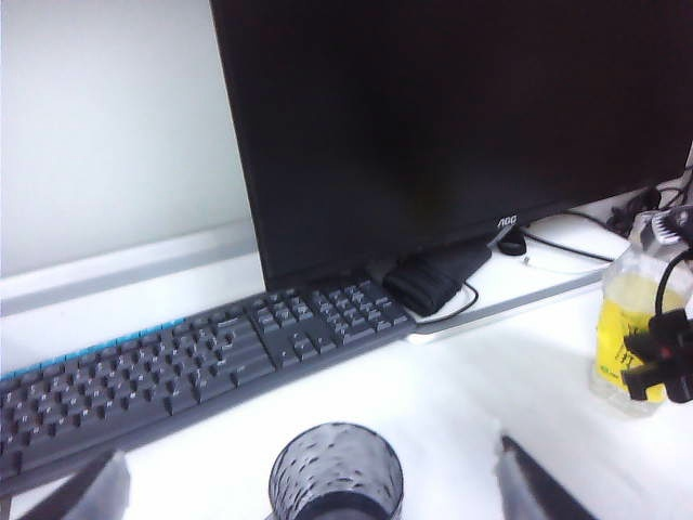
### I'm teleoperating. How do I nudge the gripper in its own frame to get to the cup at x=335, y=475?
Left 0.7 centimetres; down 21.7 centimetres; forward 16.3 centimetres

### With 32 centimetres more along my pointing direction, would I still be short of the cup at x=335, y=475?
No

